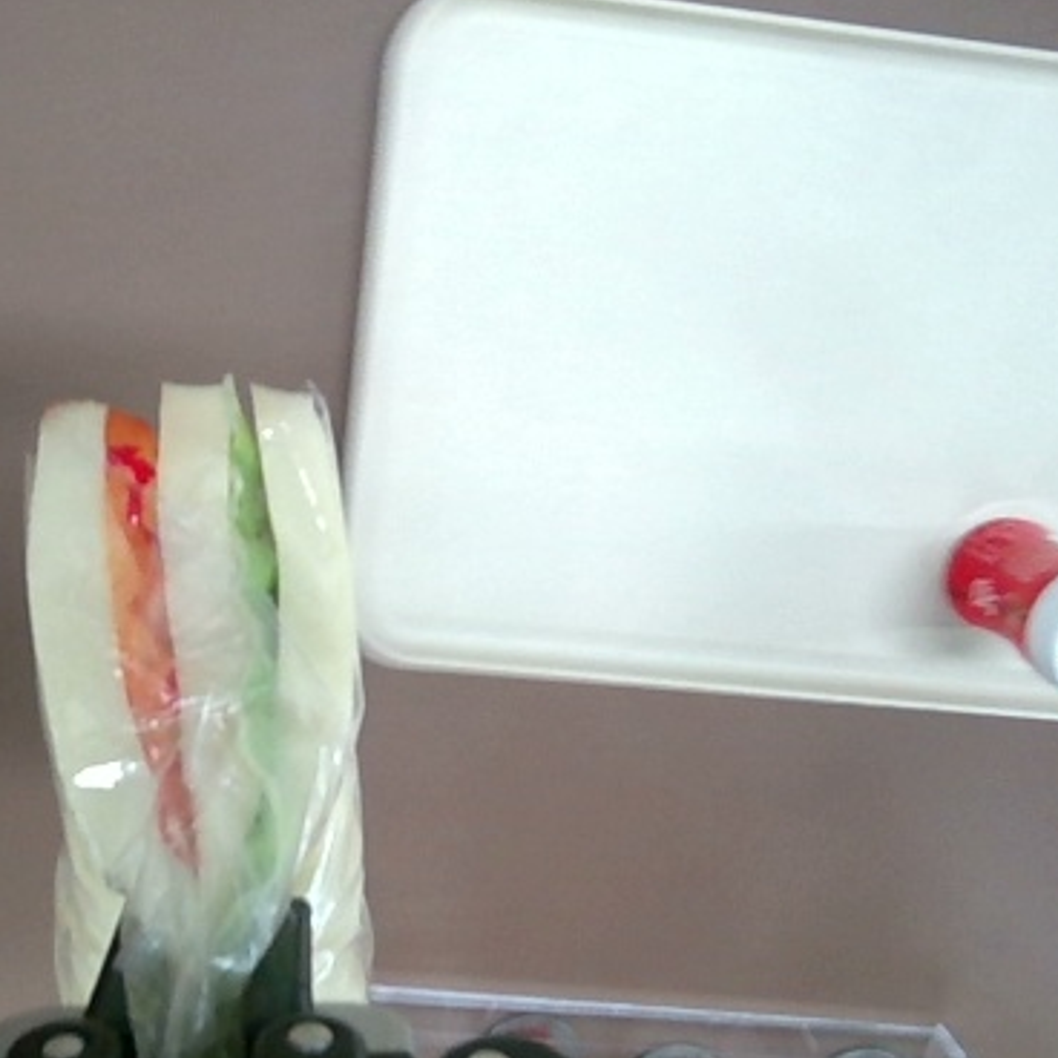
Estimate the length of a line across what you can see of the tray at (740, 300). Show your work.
Real size ≈ 27.1 cm
Opposite edges: (787, 697), (853, 30)
Apparent size = √((853 − 787)² + (697 − 30)²) = 670 px
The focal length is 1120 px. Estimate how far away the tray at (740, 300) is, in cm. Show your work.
Distance from the camera = focal length × real size / apparent size = 1120 × 27.1 / 670 = 45.3 cm
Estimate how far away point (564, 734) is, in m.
0.503
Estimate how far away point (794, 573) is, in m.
0.480
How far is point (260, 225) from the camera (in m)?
0.432
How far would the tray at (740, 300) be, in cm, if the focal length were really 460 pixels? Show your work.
Distance from the camera = focal length × real size / apparent size = 460 × 27.1 / 670 = 18.6 cm
